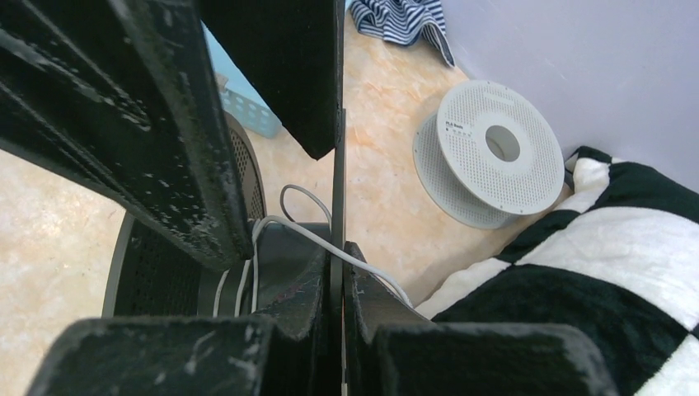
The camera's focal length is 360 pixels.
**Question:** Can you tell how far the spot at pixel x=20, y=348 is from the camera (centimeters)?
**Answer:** 29.3

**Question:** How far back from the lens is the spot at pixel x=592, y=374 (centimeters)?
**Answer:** 3.1

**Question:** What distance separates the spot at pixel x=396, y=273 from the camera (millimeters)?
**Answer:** 425

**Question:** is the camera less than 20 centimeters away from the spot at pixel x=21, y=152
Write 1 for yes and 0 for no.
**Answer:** 1

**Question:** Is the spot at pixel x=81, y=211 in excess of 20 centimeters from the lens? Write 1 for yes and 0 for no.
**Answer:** 1

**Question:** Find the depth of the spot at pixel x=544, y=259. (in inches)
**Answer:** 14.3

